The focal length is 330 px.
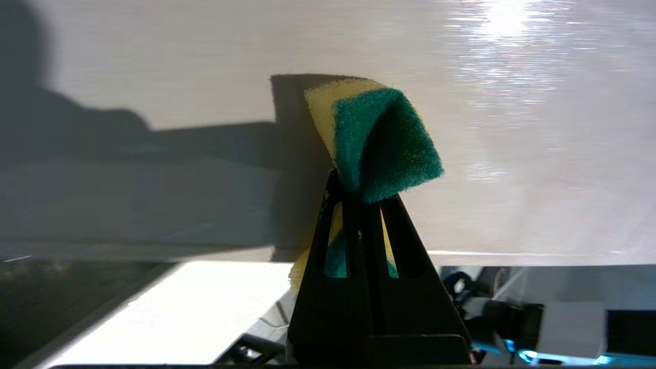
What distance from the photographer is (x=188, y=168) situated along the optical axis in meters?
0.160

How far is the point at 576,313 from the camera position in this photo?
0.476 metres

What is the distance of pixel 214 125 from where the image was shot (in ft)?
0.511

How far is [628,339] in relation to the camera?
1.370ft

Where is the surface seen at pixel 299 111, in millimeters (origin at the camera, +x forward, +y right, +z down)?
(151, -12, -35)

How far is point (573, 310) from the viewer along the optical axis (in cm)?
48.2

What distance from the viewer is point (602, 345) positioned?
427mm

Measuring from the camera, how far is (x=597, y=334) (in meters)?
0.440

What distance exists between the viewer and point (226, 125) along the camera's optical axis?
0.156 m

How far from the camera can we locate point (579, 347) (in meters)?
0.444

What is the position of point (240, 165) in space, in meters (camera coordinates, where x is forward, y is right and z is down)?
(0.161, -0.041, -0.012)
